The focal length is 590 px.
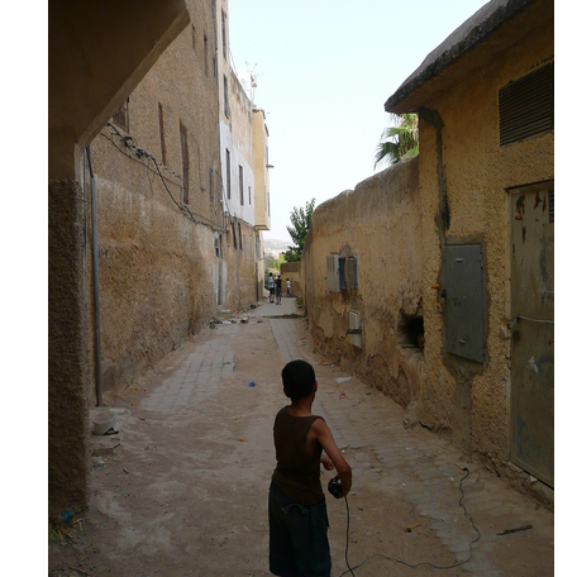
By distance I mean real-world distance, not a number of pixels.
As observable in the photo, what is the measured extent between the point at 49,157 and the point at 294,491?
2.57m

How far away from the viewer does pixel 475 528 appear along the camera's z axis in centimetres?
372

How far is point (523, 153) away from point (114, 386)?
542 centimetres

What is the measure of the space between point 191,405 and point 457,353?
351 cm

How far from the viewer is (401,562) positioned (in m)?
3.42

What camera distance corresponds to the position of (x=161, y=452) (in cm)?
527

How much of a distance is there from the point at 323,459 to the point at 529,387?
1985 mm

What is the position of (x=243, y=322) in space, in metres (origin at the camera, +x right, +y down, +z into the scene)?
(-1.32, 0.98, 17.35)

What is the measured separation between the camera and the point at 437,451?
5.13m

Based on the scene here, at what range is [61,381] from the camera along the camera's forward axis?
3733 millimetres

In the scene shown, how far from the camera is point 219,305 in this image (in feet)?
60.9

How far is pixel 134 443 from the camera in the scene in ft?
17.8

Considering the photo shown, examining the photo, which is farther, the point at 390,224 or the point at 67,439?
the point at 390,224

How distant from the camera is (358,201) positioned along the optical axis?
7.95 m

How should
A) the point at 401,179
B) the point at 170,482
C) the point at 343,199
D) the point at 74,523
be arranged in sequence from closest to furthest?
1. the point at 74,523
2. the point at 170,482
3. the point at 401,179
4. the point at 343,199

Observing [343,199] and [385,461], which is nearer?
[385,461]

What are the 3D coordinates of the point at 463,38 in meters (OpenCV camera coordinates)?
(1.20, -1.71, 4.00)

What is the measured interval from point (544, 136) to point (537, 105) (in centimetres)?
23

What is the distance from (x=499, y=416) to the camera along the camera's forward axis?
4.31 m

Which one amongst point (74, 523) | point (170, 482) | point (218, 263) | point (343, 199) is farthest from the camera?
point (218, 263)

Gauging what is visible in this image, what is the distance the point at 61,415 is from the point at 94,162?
3988mm

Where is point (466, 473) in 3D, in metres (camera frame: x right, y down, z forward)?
(1.38, 1.44, 4.56)
